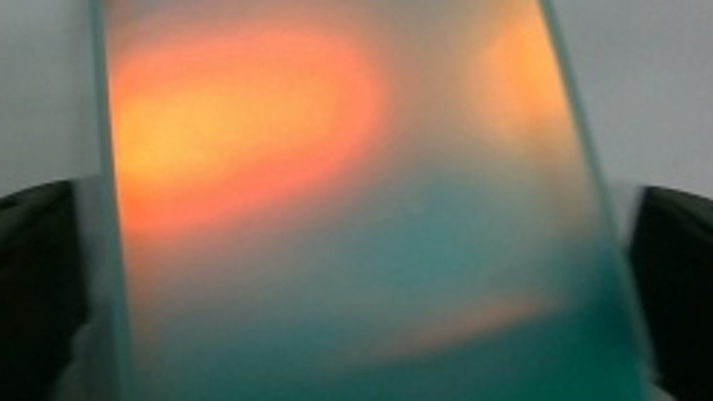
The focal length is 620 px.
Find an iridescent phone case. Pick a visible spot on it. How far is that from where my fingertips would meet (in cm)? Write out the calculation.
Where the fingertips would meet: pixel (347, 236), depth ≈ 11.4 cm
Iridescent phone case: pixel (382, 382), depth ≈ 8.5 cm
Forward = object depth - fingertip depth = 8.5 - 11.4 = -2.9 cm
Right of the fingertips ≈ 0.2 cm
Down from the fingertips ≈ 1.8 cm
Straight-line distance = sqrt(forward^2 + right^2 + down^2) = sqrt((-2.9)^2 + 0.2^2 + 1.8^2) = 3.4 cm
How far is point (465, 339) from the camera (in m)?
0.09
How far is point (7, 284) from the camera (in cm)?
7.0
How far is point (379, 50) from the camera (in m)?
0.11
